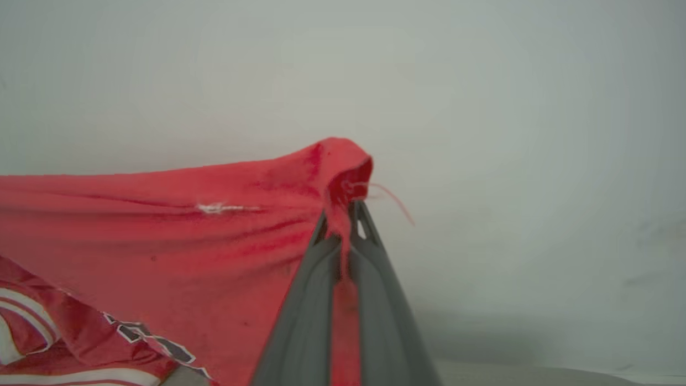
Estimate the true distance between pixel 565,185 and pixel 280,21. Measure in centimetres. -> 30.8 centimetres
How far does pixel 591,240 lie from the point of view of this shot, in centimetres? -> 30.1 centimetres
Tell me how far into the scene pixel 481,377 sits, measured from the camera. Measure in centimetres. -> 30.1 centimetres
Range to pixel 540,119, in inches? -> 9.3 inches
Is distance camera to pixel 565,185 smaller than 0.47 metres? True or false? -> True
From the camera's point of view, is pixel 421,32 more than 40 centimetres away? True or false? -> False
